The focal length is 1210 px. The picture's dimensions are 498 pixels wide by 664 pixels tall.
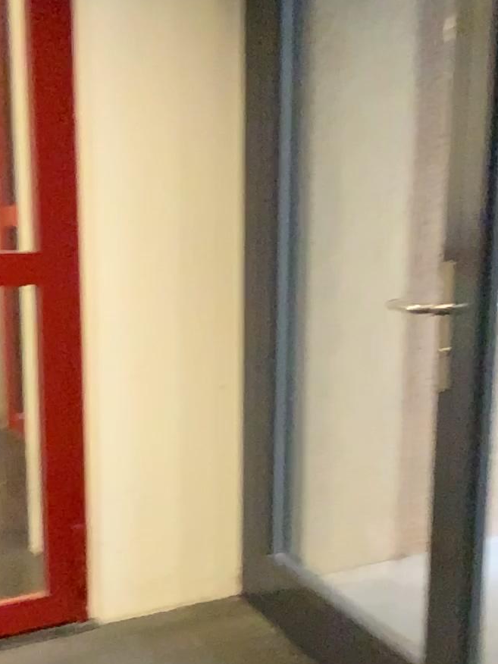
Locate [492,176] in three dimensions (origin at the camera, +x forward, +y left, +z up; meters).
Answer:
(2.56, -0.51, 0.33)

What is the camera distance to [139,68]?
3332 millimetres

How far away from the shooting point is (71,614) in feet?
11.6

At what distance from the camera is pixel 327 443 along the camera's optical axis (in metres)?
3.79

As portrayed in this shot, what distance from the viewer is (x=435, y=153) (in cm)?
373

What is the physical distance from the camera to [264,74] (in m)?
3.53

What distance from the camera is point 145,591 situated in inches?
140

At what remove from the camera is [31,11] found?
3612 mm

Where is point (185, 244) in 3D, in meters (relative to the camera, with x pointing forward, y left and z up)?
(3.49, 0.18, 0.25)

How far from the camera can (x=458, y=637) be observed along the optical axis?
2.73 metres

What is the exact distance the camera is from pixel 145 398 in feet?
11.4

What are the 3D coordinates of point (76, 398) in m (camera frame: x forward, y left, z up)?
(3.48, 0.49, -0.19)
